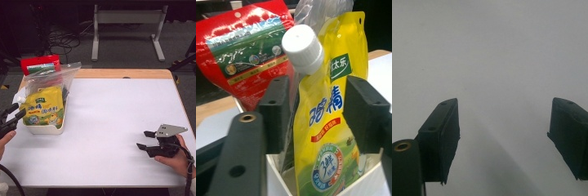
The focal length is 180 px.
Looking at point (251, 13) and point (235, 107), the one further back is point (235, 107).
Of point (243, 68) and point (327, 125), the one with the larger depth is point (243, 68).
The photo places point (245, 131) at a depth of 0.070 metres.
